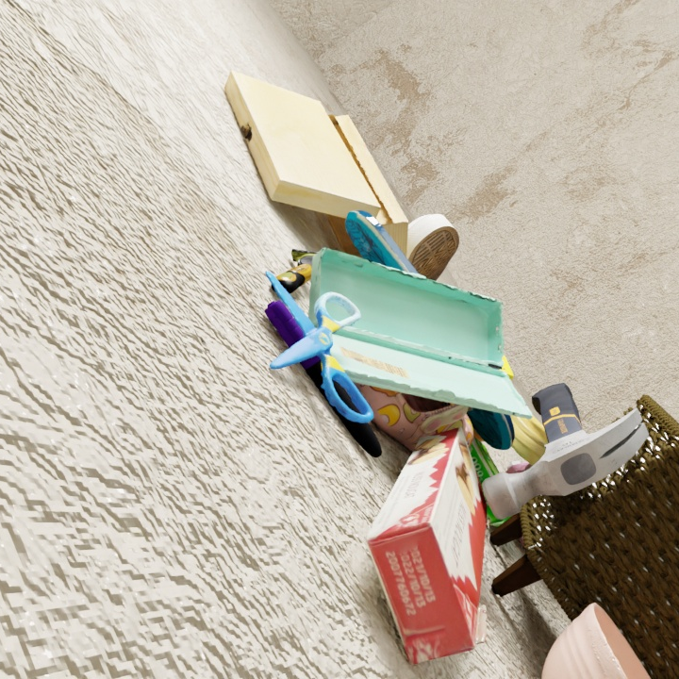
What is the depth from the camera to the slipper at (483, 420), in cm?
86.0
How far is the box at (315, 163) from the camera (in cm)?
101.7
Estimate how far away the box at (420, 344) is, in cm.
70.9
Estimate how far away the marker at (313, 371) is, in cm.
61.1
